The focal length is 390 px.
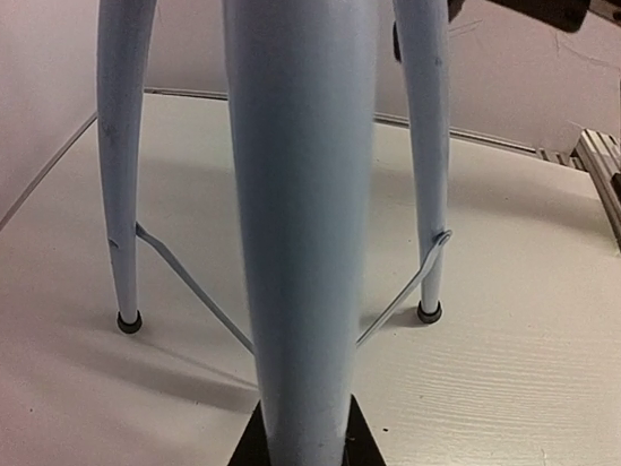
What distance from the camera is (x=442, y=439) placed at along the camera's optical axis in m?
0.240

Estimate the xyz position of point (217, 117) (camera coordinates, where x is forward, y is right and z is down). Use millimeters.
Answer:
(477, -121, -151)

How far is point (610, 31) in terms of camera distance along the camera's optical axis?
1.166 feet

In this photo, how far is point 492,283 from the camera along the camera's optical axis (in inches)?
13.02

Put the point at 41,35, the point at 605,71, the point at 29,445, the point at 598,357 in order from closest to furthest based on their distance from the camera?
the point at 29,445 < the point at 598,357 < the point at 41,35 < the point at 605,71

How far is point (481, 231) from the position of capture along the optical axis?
37.2 cm

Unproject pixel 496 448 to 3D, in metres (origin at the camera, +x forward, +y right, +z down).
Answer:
(0.233, 0.137, 0.161)

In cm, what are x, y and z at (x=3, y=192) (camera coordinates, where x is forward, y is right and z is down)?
(35.8, -36.7, -4.3)

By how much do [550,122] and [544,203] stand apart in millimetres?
165

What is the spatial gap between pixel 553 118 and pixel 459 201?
0.822ft

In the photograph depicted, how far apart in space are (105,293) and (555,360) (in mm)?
399

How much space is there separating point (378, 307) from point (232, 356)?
0.124 meters

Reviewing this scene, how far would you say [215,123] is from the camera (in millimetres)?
468

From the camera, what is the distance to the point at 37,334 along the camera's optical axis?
270 millimetres

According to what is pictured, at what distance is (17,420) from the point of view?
0.719 ft

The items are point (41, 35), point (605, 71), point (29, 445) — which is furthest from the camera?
point (605, 71)

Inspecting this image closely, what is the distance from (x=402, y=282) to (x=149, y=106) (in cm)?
41.3

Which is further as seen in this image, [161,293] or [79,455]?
[161,293]

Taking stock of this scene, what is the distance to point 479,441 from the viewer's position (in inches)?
9.35

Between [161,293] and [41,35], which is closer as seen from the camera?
[161,293]

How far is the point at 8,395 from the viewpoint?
0.230 meters

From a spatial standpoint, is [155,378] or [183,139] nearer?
[155,378]

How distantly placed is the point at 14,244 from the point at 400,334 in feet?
1.294
